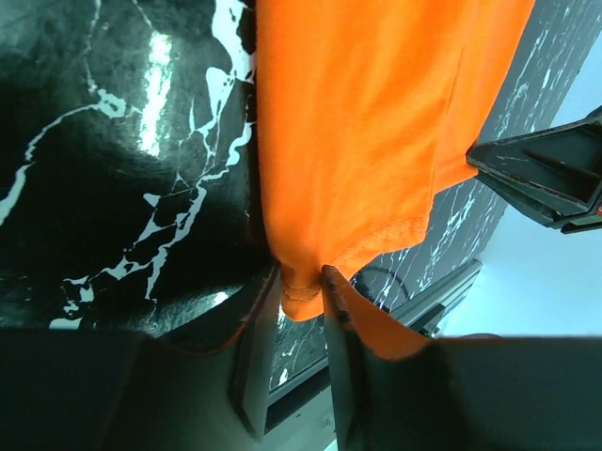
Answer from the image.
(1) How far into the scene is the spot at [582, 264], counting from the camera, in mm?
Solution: Roughly 566 mm from the viewpoint.
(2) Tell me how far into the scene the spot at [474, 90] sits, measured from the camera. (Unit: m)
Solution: 0.214 m or so.
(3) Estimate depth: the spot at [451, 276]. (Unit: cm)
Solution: About 49.8 cm from the camera.
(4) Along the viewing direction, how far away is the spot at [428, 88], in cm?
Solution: I'd estimate 15.7 cm.
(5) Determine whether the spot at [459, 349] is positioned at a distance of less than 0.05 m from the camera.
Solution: Yes
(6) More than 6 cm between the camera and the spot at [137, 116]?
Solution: Yes
